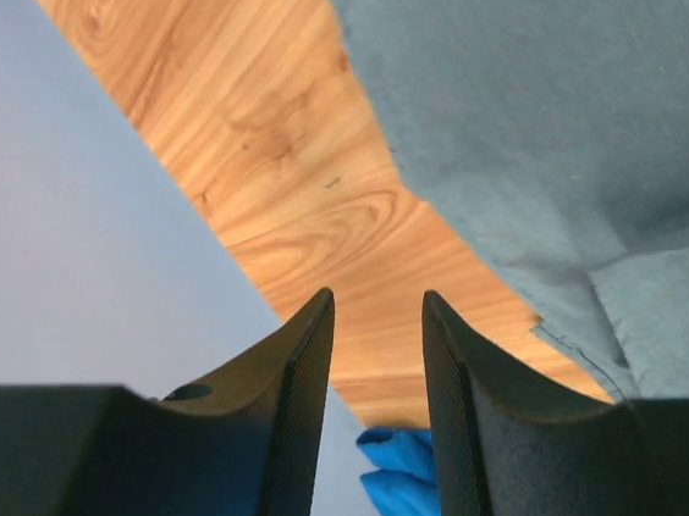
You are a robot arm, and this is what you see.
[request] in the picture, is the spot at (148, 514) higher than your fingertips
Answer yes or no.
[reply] No.
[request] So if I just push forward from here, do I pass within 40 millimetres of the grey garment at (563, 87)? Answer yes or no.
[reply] No
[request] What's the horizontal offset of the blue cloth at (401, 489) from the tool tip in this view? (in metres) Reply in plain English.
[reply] The arm's lateral step to align the jaws with the blue cloth at (401, 489) is 0.015 metres to the right.
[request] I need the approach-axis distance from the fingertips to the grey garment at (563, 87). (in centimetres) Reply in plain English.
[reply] Moving straight along its axis, the tool tip reaches the level of the grey garment at (563, 87) after 7.1 centimetres.
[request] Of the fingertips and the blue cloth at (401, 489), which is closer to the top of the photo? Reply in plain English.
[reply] The fingertips are nearer the top of the photo than the blue cloth at (401, 489).
